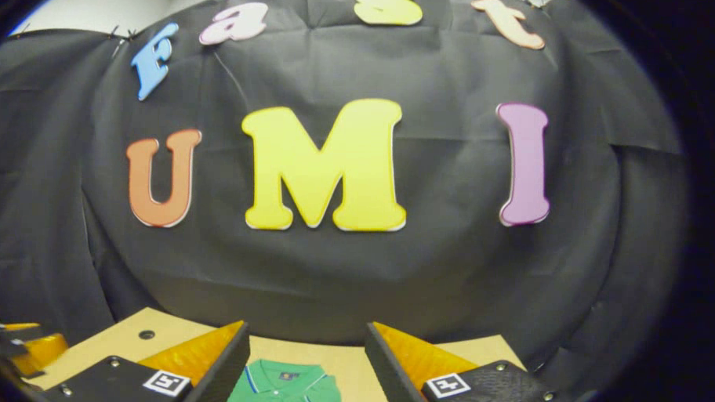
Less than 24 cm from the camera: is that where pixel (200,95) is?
no
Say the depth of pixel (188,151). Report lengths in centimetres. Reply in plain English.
Close to 54.4 cm.
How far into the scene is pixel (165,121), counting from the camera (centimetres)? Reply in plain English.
It's roughly 55.1 cm from the lens.
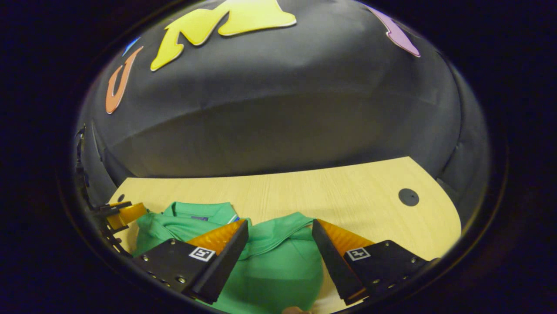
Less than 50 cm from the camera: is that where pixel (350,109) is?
yes
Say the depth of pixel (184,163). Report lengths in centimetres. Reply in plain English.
Close to 28.2 cm.
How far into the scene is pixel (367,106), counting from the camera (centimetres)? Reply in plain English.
It's roughly 22.2 cm from the lens.
